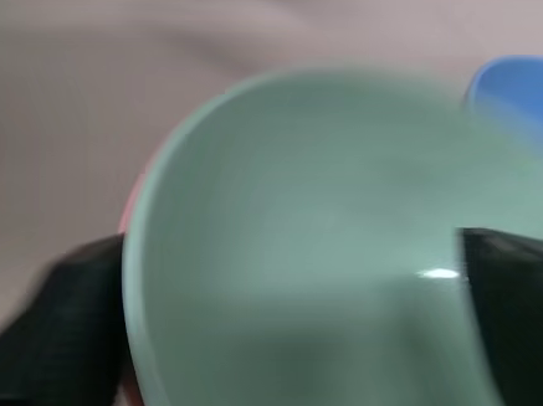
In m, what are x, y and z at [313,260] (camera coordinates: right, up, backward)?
(0.011, -0.015, -0.133)

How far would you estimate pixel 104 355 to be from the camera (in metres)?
0.072

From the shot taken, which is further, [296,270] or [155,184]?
[296,270]

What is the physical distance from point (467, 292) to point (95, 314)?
0.236 feet

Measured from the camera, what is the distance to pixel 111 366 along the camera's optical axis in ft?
0.241

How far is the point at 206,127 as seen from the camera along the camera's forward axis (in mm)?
100

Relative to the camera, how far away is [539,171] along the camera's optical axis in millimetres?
139

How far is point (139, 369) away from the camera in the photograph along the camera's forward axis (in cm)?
7.2

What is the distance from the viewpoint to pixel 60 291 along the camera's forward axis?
0.227 feet

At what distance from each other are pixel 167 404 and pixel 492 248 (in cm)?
6.2

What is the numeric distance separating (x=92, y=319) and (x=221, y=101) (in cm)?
5.3

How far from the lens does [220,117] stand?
0.337ft

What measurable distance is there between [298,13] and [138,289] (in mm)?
254

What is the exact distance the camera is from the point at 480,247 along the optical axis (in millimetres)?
95

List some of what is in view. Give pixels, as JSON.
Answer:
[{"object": "green bowl", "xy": [326, 270]}]

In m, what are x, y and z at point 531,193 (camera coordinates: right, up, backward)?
(0.072, 0.003, -0.137)
